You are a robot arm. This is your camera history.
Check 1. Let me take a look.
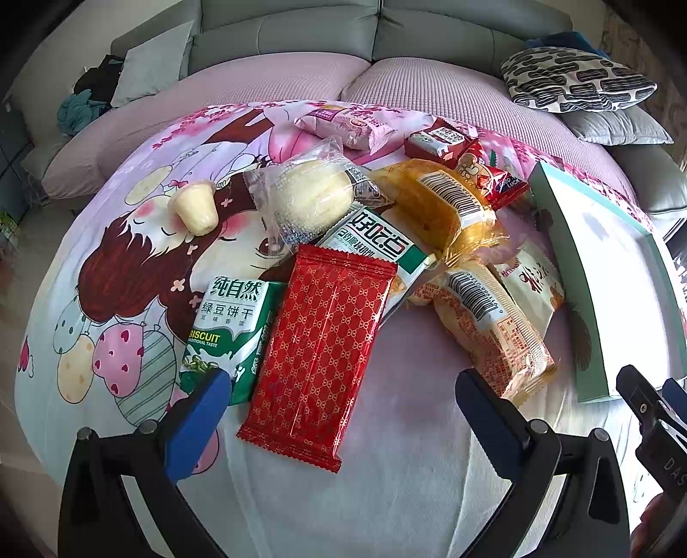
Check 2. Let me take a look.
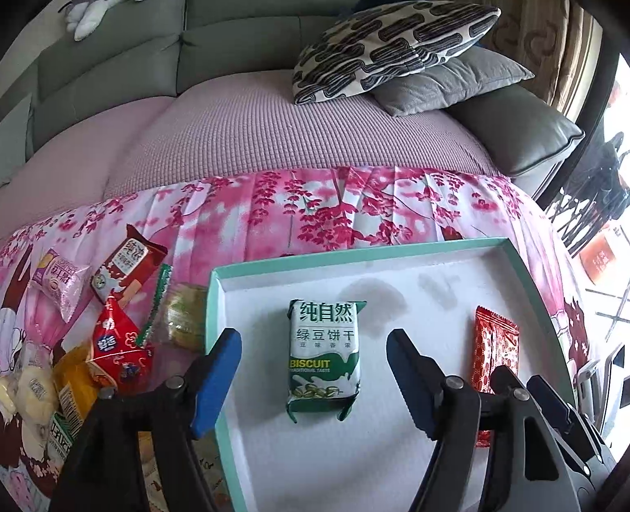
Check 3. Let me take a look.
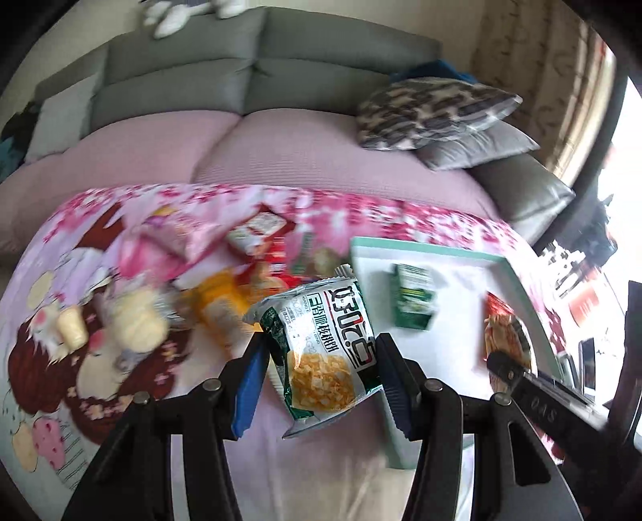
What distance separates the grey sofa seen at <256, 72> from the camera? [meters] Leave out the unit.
0.668
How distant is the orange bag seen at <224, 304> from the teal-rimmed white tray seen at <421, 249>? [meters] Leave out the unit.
0.238
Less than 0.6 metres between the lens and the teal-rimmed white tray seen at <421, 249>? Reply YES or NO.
YES
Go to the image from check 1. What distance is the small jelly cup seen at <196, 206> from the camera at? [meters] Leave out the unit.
0.184
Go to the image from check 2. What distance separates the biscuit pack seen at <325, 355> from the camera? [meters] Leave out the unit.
0.135
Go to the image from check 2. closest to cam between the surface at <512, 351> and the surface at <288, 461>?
surface at <288, 461>
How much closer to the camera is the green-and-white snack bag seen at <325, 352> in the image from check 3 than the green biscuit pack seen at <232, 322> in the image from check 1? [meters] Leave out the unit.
0.029
